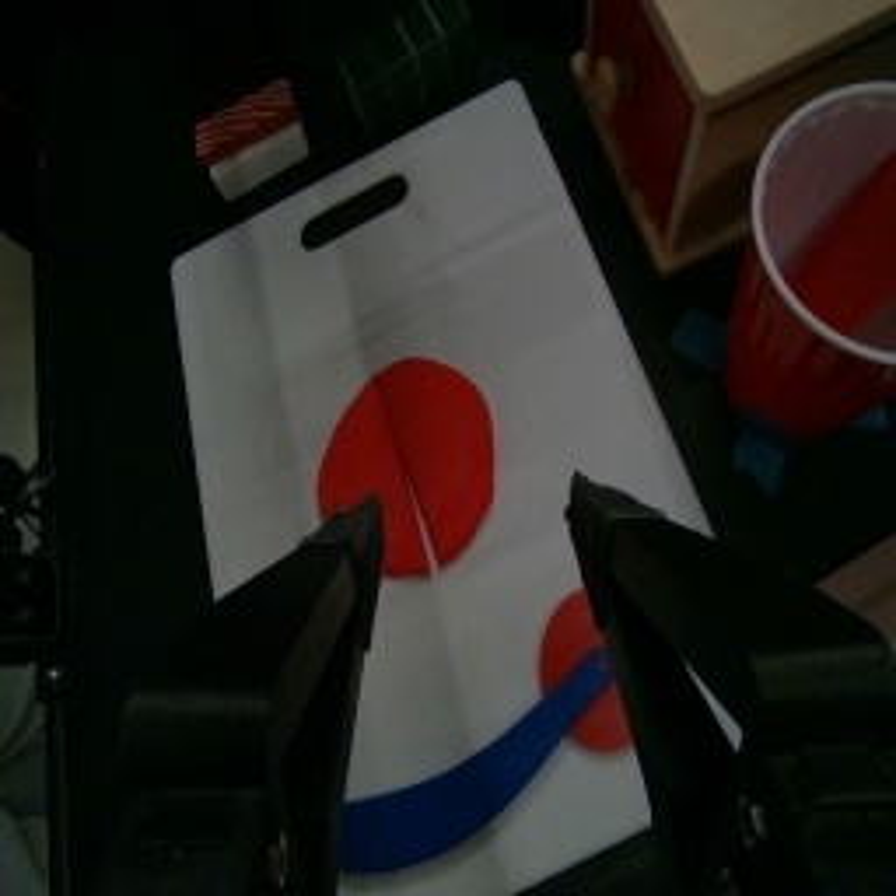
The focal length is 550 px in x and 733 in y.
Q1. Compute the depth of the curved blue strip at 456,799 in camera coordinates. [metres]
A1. Its depth is about 0.286 m.

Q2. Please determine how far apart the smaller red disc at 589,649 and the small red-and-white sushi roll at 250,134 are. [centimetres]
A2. I'd say 37.3 cm.

